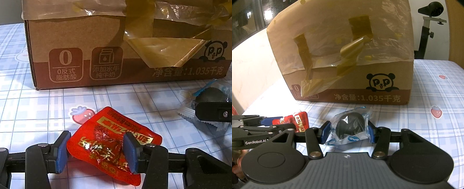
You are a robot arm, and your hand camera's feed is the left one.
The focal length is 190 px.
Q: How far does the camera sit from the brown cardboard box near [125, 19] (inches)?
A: 7 in
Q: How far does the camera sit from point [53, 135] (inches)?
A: 6 in
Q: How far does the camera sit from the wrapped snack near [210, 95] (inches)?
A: 8 in
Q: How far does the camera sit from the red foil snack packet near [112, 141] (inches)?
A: 5 in
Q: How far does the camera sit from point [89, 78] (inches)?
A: 8 in
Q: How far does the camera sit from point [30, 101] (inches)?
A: 7 in
